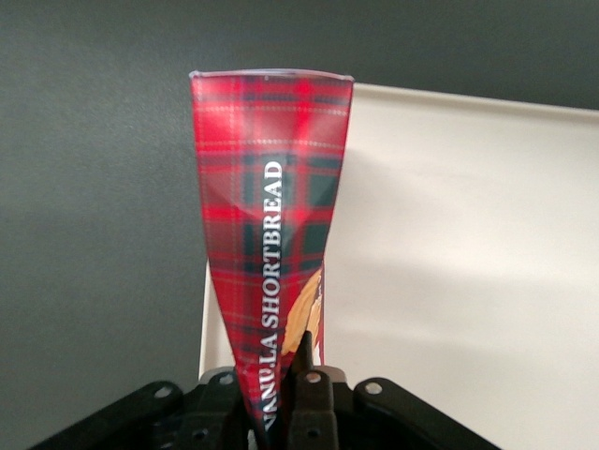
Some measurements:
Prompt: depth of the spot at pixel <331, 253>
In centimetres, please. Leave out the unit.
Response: 25

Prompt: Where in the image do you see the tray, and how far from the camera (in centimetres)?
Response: <468, 281>, 26 centimetres

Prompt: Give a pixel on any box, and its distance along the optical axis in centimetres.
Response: <271, 216>, 9 centimetres

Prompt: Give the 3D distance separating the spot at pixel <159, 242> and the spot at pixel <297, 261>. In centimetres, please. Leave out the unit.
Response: 18

